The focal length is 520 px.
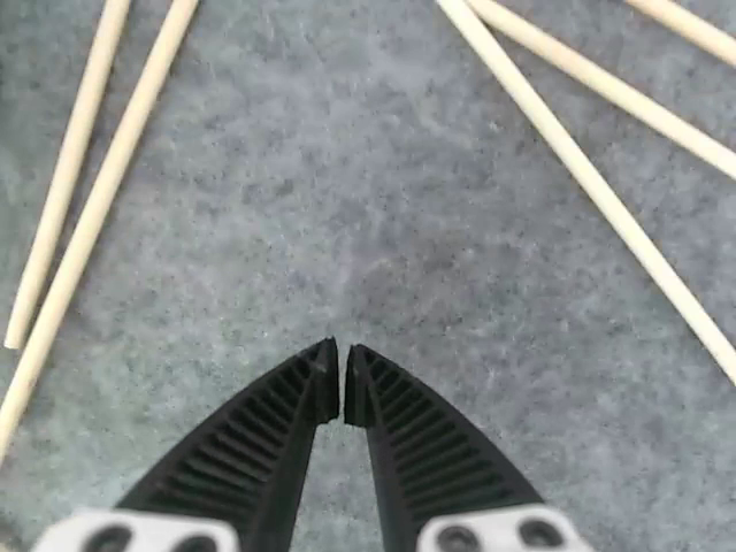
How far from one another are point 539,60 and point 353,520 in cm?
14.4

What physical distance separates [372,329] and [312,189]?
4.5 cm

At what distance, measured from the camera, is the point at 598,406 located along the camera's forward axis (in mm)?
154

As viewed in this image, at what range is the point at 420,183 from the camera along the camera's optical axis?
0.152 meters

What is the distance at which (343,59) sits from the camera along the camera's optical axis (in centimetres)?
15.1

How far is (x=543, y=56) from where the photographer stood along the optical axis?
15.0cm

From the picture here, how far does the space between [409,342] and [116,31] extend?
0.122m

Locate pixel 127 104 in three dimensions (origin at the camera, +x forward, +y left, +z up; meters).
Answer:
(0.153, 0.069, 0.048)

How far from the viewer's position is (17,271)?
155mm

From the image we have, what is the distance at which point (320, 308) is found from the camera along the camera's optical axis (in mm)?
154

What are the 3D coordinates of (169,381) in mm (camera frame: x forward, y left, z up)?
(155, 57, -33)

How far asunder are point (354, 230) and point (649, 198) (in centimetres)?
8.6

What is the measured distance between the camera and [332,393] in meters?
0.123

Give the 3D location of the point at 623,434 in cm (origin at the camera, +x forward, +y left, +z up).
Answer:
(15.4, -7.7, -4.8)

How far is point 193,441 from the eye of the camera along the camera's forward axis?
0.310 feet

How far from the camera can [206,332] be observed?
6.12 inches

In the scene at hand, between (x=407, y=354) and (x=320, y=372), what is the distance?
43 millimetres

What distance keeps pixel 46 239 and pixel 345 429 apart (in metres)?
0.103
